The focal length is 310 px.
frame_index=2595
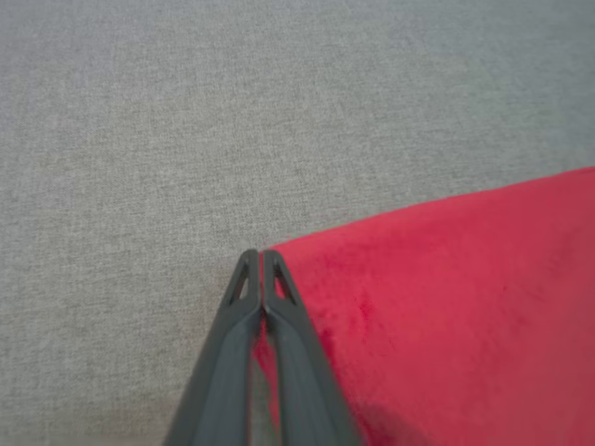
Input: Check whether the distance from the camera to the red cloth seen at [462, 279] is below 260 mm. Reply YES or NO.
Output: YES
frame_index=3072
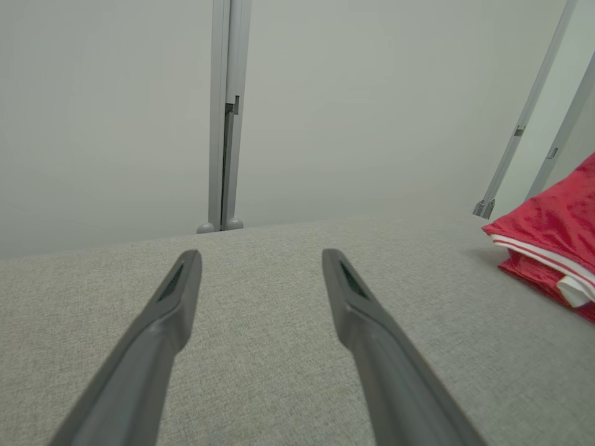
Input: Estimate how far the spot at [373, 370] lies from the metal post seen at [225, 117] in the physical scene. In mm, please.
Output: ~591 mm
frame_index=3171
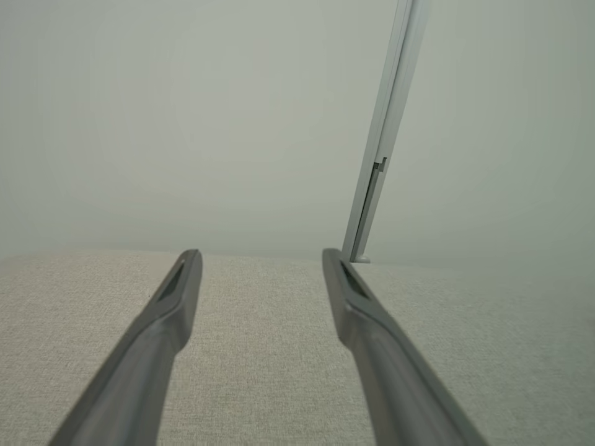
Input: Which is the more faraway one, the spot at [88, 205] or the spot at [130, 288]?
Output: The farther one is the spot at [88, 205].
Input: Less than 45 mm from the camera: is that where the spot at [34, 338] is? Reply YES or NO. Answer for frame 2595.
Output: NO
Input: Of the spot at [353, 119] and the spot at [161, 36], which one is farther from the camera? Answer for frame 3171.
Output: The spot at [353, 119] is further away.
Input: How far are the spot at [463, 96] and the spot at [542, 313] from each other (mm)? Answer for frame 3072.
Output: I'd say 721 mm.
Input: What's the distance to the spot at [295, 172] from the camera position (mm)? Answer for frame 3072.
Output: The spot at [295, 172] sits about 723 mm away.
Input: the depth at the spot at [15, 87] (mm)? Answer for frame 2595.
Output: I'd say 145 mm.
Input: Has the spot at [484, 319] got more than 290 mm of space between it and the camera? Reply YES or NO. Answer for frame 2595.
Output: NO
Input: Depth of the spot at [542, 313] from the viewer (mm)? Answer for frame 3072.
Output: Close to 307 mm.
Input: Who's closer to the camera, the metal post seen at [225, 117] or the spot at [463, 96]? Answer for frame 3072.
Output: The metal post seen at [225, 117] is closer.
